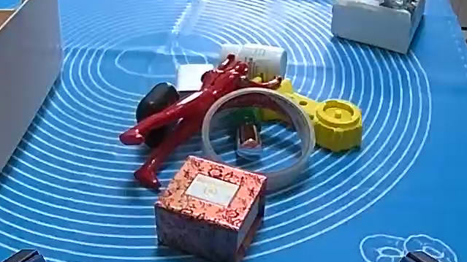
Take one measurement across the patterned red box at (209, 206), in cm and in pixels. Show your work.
Actual size ≈ 6.2 cm
Opposite edges: (194, 254), (224, 165)
Size in pixels = √((224 − 194)² + (254 − 165)²) = 94 px
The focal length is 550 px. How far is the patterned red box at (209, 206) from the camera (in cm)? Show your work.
Distance = focal length × actual size / size in pixels = 550 × 6.2 / 94 = 36.3 cm
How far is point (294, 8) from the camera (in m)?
0.66
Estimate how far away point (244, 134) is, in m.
0.43
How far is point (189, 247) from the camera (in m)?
0.35
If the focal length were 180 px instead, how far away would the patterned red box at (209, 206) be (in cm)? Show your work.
Distance = focal length × actual size / size in pixels = 180 × 6.2 / 94 = 11.9 cm
